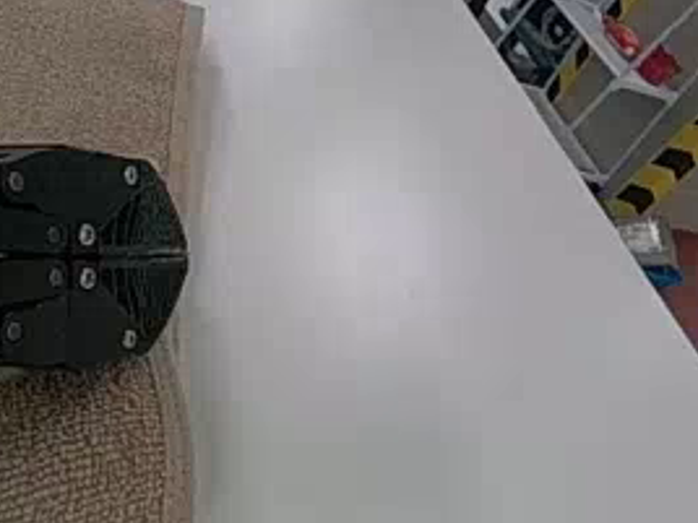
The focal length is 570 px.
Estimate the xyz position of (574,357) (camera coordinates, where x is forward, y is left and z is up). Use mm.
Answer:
(289, -117, -50)

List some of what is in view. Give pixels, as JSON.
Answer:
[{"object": "towel", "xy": [50, 53]}]

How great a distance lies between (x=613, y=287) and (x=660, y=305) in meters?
0.038

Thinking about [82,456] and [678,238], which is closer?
[82,456]

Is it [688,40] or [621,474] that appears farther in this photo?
[688,40]

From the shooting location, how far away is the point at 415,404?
0.760ft

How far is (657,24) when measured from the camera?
1.993m

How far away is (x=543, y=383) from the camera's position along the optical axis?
26.8 centimetres

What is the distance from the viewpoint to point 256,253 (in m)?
0.247

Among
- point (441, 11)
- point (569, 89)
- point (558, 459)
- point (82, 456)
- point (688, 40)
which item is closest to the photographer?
point (82, 456)

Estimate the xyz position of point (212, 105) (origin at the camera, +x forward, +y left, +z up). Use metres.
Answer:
(0.296, 0.071, 0.081)

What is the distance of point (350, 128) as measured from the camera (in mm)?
335

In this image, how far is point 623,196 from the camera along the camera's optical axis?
211.1 cm

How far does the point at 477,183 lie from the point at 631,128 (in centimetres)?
200.4

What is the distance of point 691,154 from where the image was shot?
190.0 cm

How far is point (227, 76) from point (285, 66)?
45 mm

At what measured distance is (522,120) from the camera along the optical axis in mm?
436

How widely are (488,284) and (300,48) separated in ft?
0.654
